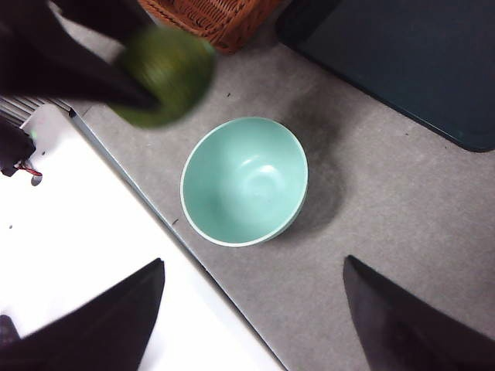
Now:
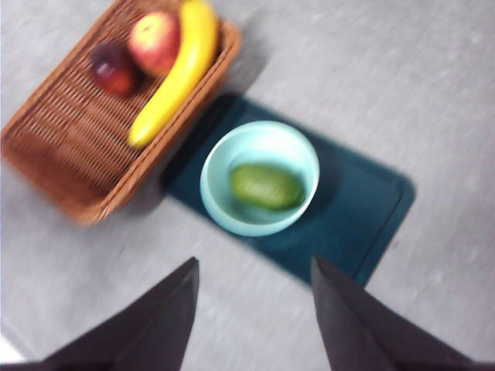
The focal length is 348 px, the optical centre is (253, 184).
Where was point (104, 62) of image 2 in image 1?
out of view
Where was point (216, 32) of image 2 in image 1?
out of view
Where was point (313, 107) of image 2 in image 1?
out of view
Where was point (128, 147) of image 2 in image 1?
out of view
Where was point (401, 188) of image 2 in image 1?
out of view
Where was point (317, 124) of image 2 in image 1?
out of view
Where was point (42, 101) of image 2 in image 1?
out of view
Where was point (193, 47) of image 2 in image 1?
out of view
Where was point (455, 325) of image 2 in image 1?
out of view
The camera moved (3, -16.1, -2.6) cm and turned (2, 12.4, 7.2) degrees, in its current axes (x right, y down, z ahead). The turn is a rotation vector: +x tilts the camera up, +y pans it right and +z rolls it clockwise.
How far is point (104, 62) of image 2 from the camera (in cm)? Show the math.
In image 1: out of view, so can't triangulate
Estimated depth ≈ 42.1 cm
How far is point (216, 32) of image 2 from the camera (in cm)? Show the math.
In image 1: out of view, so can't triangulate
Estimated depth ≈ 40.7 cm
